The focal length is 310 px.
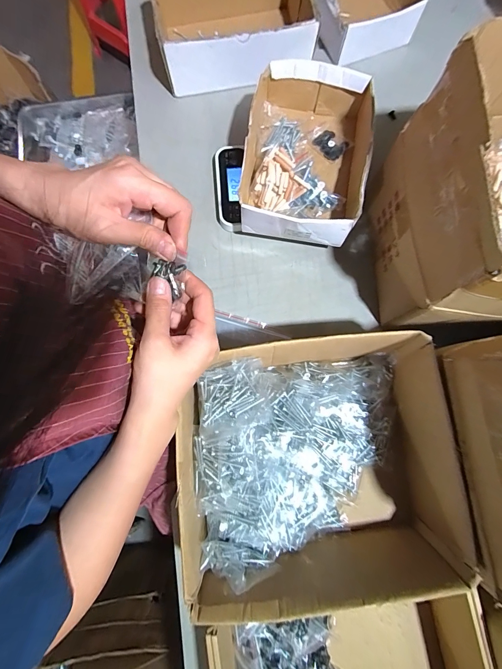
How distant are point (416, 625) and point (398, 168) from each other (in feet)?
2.01

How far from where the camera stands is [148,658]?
701mm

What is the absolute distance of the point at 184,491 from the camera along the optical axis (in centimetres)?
33.4

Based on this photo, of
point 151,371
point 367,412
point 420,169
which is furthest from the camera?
point 367,412

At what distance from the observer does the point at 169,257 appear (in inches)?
11.09

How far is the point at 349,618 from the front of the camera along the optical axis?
41.7 centimetres

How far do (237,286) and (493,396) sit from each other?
354 millimetres

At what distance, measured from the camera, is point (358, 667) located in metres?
0.41

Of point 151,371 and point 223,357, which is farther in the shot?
point 223,357

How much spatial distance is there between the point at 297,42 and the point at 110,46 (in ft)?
5.08

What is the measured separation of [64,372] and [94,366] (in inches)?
0.88

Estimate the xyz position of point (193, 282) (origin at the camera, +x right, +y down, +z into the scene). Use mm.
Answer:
(-54, -49, 293)

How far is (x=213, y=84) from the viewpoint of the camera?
1.828ft

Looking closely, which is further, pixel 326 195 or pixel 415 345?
pixel 326 195

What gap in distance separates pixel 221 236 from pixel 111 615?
3.267 ft

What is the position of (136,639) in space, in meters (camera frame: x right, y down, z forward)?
(-0.272, 0.725, 0.741)

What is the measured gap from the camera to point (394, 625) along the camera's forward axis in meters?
0.42

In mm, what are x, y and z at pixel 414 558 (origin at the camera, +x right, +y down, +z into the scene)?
(190, 261, 361)

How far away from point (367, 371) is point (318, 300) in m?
0.13

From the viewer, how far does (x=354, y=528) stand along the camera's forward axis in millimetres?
428

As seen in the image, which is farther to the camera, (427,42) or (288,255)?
(427,42)

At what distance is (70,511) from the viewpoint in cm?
28.1

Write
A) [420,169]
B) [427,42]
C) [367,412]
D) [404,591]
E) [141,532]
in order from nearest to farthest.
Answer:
1. [404,591]
2. [420,169]
3. [367,412]
4. [427,42]
5. [141,532]
